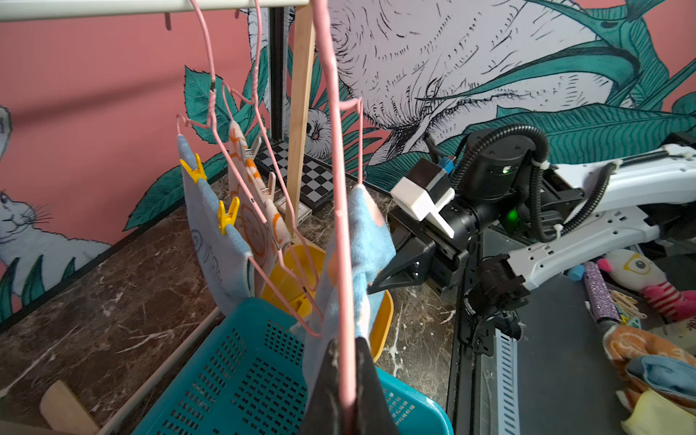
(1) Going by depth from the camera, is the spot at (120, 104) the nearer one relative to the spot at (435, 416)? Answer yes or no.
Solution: No
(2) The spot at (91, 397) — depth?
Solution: 0.36 meters
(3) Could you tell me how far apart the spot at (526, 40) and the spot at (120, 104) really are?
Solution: 0.83 meters
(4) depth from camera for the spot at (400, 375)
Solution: 0.46 meters
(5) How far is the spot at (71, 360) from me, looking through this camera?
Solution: 0.38 meters
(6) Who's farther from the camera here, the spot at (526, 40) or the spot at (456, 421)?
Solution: The spot at (526, 40)
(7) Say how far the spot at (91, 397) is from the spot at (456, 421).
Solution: 0.58 meters
